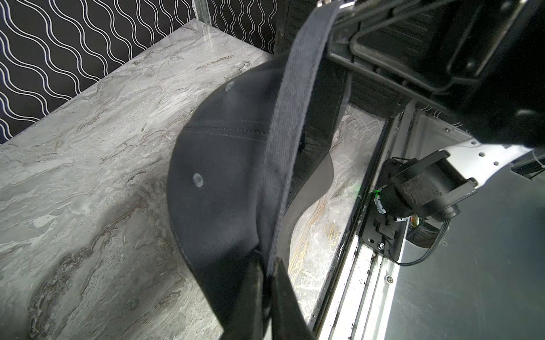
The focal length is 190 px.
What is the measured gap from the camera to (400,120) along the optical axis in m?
0.502

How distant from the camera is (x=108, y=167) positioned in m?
0.397

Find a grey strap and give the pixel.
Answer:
(295, 118)

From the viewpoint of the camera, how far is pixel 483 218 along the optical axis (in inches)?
15.22

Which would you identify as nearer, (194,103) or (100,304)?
(100,304)

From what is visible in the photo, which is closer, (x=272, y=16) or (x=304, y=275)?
(x=304, y=275)

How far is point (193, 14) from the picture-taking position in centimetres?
68.4

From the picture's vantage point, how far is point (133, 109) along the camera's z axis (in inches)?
18.49

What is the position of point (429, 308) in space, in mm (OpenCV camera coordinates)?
(265, 229, 314)

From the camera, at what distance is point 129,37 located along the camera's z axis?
544 mm

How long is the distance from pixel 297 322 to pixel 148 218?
383 millimetres

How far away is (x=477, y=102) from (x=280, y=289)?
0.134 m

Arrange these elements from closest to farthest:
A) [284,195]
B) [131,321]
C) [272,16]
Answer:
[284,195]
[131,321]
[272,16]

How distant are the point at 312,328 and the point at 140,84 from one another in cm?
63.8

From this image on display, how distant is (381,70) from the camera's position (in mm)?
105

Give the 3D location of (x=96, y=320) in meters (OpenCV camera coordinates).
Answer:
(-0.259, 0.227, 0.287)

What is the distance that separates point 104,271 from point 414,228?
1.790 feet

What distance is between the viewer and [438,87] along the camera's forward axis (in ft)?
0.330
